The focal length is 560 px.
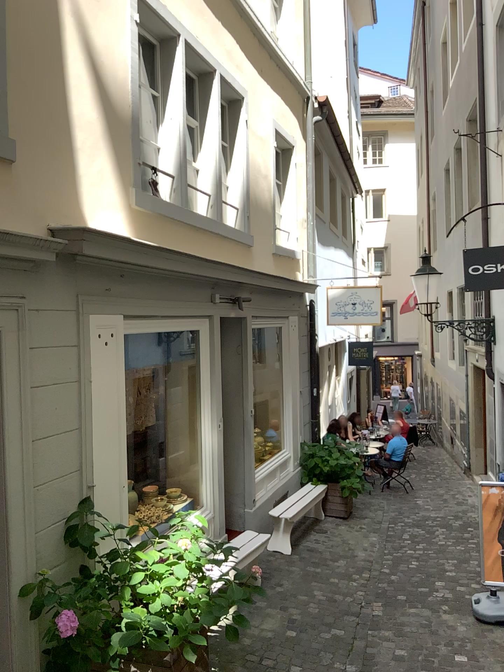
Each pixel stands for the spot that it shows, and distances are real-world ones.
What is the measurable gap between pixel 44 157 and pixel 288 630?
3934mm

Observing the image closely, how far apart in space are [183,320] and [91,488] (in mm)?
1699

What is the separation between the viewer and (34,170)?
326 centimetres

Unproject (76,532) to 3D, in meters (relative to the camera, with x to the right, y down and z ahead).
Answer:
(-1.08, 1.22, 3.43)

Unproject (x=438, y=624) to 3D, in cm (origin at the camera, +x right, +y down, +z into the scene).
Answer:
(152, 238, 459)

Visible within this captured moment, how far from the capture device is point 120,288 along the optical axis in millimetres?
4109

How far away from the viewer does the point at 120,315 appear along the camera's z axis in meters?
4.11

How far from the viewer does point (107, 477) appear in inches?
155

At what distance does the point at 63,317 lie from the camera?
3475 mm

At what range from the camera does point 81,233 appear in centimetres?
341

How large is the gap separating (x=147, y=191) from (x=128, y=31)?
46.1 inches

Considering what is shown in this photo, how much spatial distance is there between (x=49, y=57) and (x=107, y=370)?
2012 mm

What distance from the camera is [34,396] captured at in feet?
10.6

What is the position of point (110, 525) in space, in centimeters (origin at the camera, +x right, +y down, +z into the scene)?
(-92, 123, 361)

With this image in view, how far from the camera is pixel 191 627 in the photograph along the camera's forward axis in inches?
122

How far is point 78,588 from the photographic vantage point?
10.6ft

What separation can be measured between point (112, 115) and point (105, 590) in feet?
10.4
